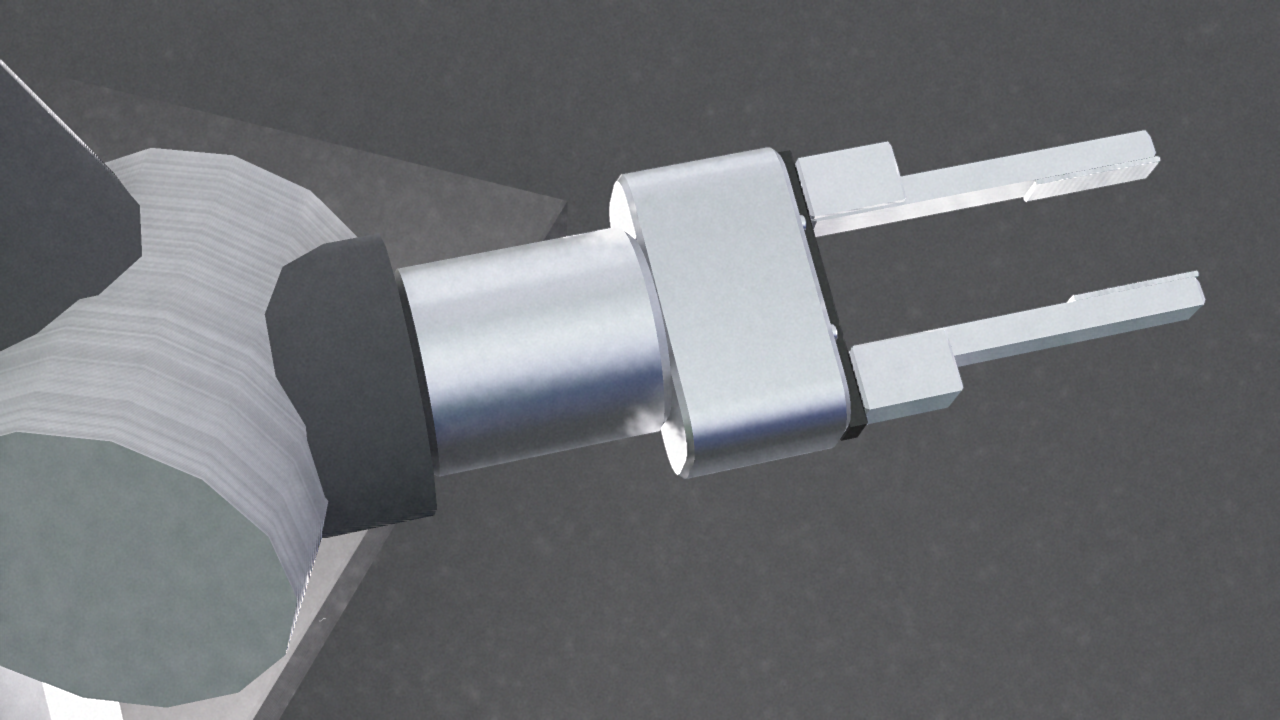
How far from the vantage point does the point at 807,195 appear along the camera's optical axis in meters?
0.636

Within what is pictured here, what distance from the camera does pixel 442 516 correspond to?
2.309 meters

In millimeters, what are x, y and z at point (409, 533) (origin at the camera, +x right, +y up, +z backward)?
(-243, -183, -2290)

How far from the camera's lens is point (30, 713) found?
0.890 metres

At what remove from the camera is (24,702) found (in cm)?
88.3

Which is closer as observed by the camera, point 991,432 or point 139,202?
point 139,202

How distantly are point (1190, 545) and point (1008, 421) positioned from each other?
25.1 cm

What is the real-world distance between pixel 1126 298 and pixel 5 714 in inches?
19.18

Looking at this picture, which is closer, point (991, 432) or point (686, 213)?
point (686, 213)

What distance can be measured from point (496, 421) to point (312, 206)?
8.2cm

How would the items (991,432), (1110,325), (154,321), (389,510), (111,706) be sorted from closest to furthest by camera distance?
(154,321)
(389,510)
(1110,325)
(111,706)
(991,432)

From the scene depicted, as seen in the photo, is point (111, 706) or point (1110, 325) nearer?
point (1110, 325)

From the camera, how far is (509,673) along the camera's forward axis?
2157mm

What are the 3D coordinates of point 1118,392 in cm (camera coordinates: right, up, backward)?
(54.7, -3.7, -247.9)

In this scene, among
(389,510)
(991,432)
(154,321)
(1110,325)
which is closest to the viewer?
(154,321)

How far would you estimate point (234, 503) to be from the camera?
0.536 m

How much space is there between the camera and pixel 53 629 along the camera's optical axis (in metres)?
0.578

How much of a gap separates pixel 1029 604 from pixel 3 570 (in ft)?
5.850

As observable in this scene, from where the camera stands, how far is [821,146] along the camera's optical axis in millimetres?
2802

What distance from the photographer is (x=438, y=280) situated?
23.56 inches

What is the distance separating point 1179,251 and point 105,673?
2.241 meters

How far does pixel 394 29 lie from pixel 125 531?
247.9cm

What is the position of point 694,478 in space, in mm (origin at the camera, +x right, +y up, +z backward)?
(59, -129, -2361)
